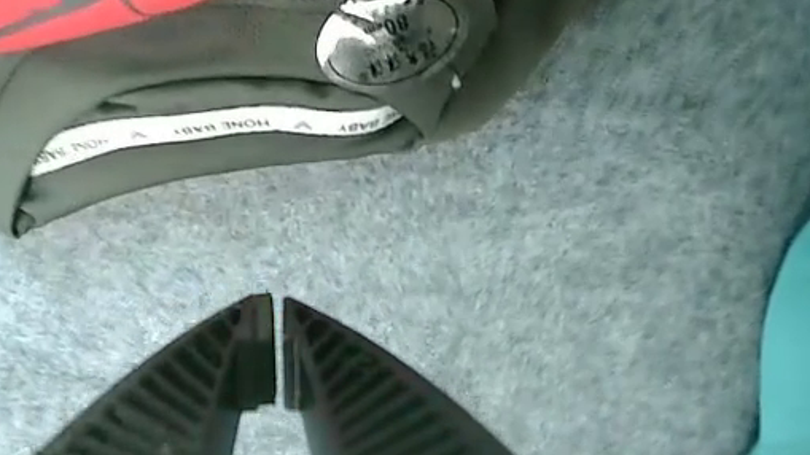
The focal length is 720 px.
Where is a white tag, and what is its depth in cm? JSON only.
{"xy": [78, 143], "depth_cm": 19.4}
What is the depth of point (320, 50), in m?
0.180
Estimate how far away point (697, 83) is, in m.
0.209
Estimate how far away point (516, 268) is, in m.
0.226
